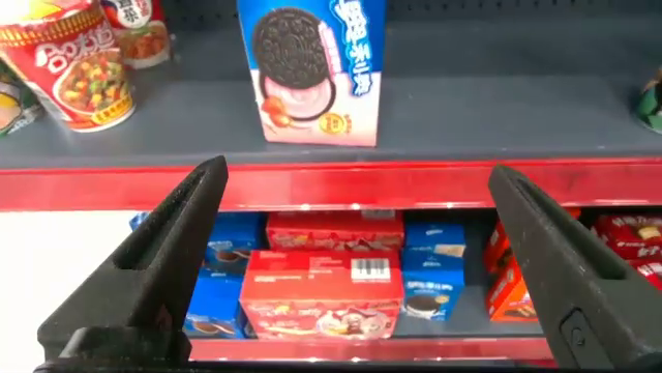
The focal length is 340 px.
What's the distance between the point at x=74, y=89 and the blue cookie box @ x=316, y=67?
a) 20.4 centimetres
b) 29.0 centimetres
a
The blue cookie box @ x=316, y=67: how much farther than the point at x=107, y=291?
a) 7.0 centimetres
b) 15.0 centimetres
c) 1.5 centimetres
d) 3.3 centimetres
b
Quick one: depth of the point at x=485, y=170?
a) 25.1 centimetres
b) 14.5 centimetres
a
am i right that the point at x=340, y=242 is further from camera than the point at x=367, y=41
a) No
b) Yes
b
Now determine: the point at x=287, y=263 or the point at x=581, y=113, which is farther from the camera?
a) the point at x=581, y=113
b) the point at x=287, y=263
b
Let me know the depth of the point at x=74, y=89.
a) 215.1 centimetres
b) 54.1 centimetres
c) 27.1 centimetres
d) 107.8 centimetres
c
